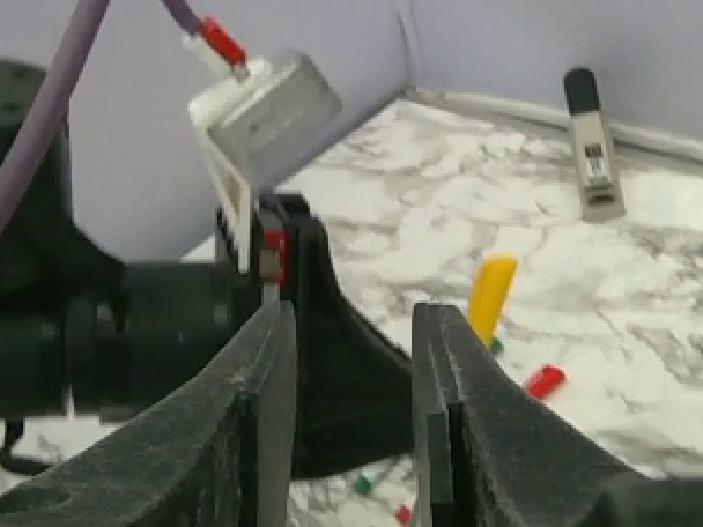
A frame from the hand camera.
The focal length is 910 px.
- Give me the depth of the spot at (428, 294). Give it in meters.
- Approximately 0.693 m.
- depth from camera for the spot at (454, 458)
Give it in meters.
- Close to 0.091 m.
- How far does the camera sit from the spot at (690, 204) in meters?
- It's 0.680 m away.
